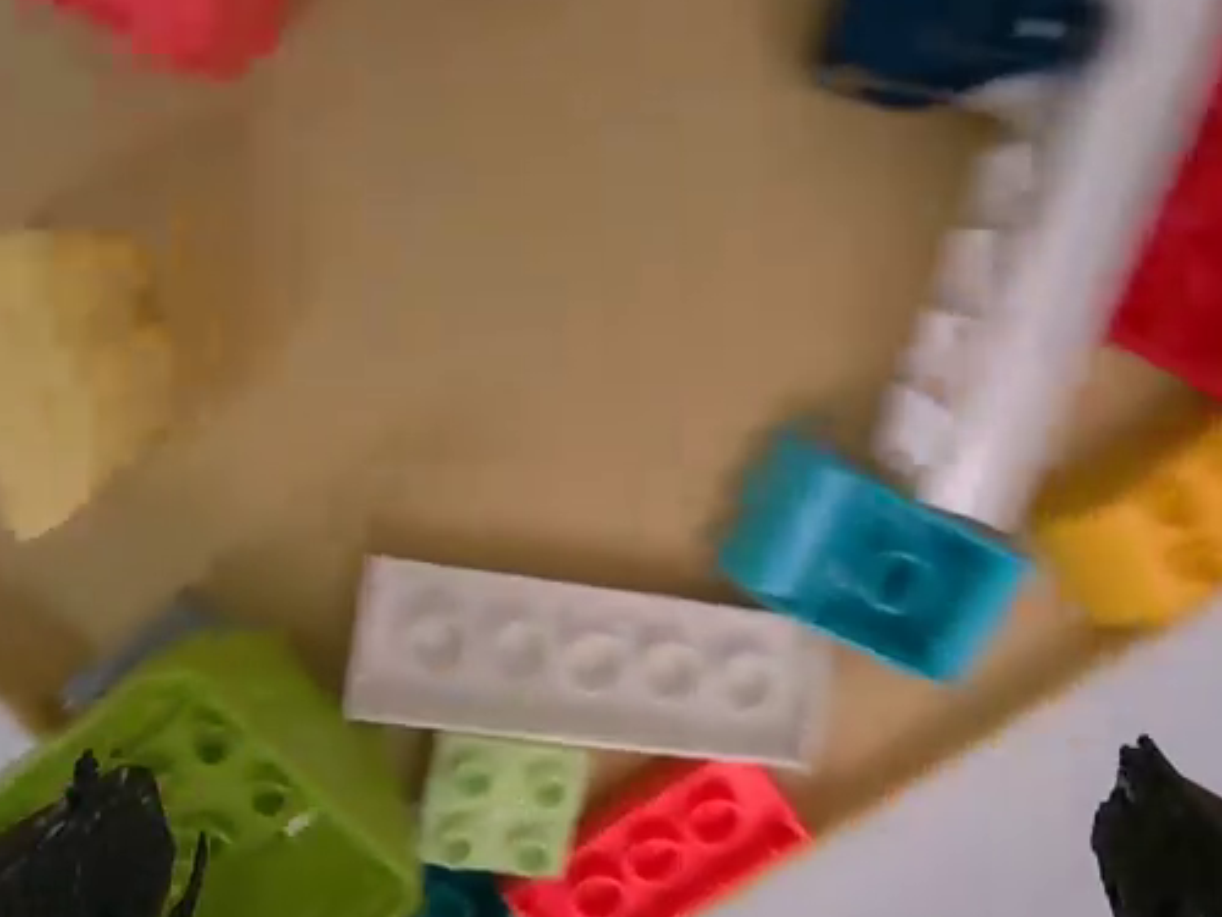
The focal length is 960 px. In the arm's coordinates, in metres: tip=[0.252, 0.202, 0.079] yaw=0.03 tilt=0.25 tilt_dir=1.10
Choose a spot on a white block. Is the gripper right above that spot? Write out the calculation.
White block: at (582, 661)
Spot straight below the gripper: (561, 515)
Error right in the image: about 0.003 m
Error up in the image: about -0.028 m
Image right, in the arm's axes = (cos(yaw), sin(yaw)) = (cos(0.03), sin(0.03)) = (1.000, 0.030)
Image up, in the arm's axes = (-sin(yaw), cos(yaw)) = (-0.030, 1.000)
Move = error right * image right + error up * image up = 0.003 * (1.000, 0.030) + (-0.028) * (-0.030, 1.000) = (0.004, -0.028) m
Goal = tip + move = (0.252, 0.202) + (0.004, -0.028) = (0.256, 0.174) m
Distance to move = sqrt(0.004^2 + (-0.028)^2) = 0.028 m
Lined up (within 0.02 m)? 0.028 >= 0.02, so no
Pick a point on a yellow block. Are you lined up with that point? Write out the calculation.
Yellow block: at (47, 368)
Spot straight below the gripper: (561, 515)
Error right in the image: about -0.082 m
Error up in the image: about 0.037 m
Image right, in the arm's axes = (cos(yaw), sin(yaw)) = (cos(0.03), sin(0.03)) = (1.000, 0.030)
Image up, in the arm's axes = (-sin(yaw), cos(yaw)) = (-0.030, 1.000)
Move = error right * image right + error up * image up = -0.082 * (1.000, 0.030) + 0.037 * (-0.030, 1.000) = (-0.083, 0.035) m
Goal = tip + move = (0.252, 0.202) + (-0.083, 0.035) = (0.169, 0.237) m
Distance to move = sqrt((-0.083)^2 + 0.035^2) = 0.090 m
Lined up (within 0.02 m)? 0.090 >= 0.02, so no
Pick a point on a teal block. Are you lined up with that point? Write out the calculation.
Teal block: at (871, 551)
Spot straight below the gripper: (561, 515)
Error right in the image: about 0.062 m
Error up in the image: about -0.005 m
Image right, in the arm's axes = (cos(yaw), sin(yaw)) = (cos(0.03), sin(0.03)) = (1.000, 0.030)
Image up, in the arm's axes = (-sin(yaw), cos(yaw)) = (-0.030, 1.000)
Move = error right * image right + error up * image up = 0.062 * (1.000, 0.030) + (-0.005) * (-0.030, 1.000) = (0.062, -0.003) m
Goal = tip + move = (0.252, 0.202) + (0.062, -0.003) = (0.314, 0.199) m
Distance to move = sqrt(0.062^2 + (-0.003)^2) = 0.062 m
Lined up (within 0.02 m)? 0.062 >= 0.02, so no
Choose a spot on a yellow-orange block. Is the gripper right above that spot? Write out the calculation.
Yellow-orange block: at (1189, 519)
Spot straight below the gripper: (561, 515)
Error right in the image: about 0.130 m
Error up in the image: about 0.000 m
Image right, in the arm's axes = (cos(yaw), sin(yaw)) = (cos(0.03), sin(0.03)) = (1.000, 0.030)
Image up, in the arm's axes = (-sin(yaw), cos(yaw)) = (-0.030, 1.000)
Move = error right * image right + error up * image up = 0.130 * (1.000, 0.030) + 0.000 * (-0.030, 1.000) = (0.130, 0.004) m
Goal = tip + move = (0.252, 0.202) + (0.130, 0.004) = (0.382, 0.206) m
Distance to move = sqrt(0.130^2 + 0.004^2) = 0.130 m
Lined up (within 0.02 m)? 0.130 >= 0.02, so no
